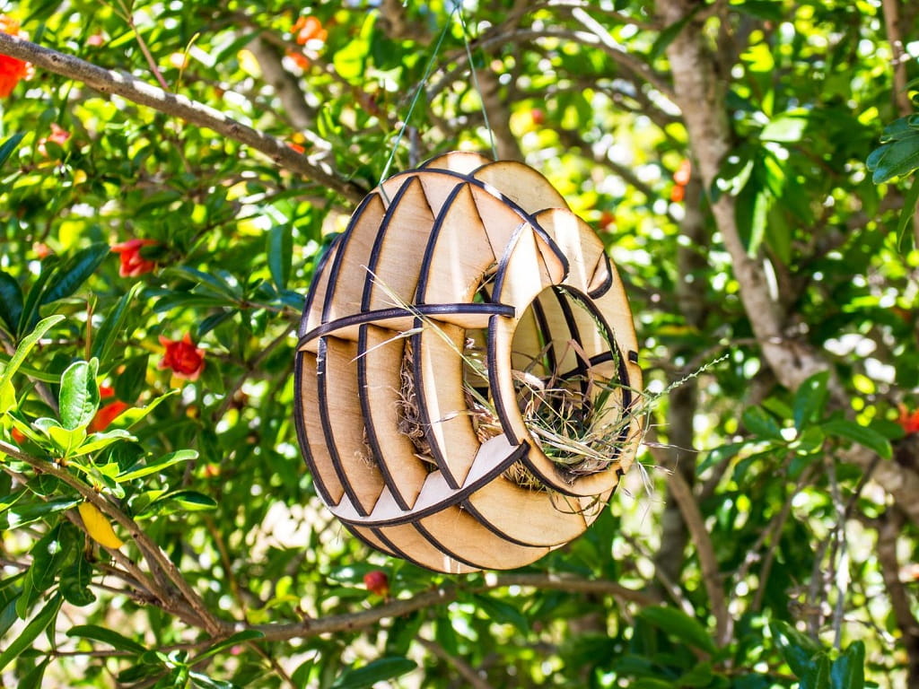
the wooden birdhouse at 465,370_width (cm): 18.6
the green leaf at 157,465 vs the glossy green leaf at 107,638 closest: green leaf
